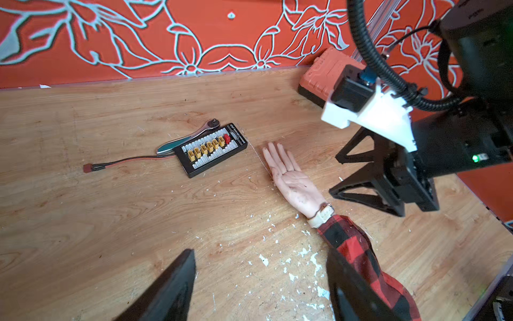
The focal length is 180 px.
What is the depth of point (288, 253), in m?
0.323
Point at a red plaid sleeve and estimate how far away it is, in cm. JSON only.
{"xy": [339, 231], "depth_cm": 31.4}
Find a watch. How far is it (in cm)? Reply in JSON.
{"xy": [323, 214], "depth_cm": 32.9}
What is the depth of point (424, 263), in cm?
36.6
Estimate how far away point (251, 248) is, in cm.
31.4
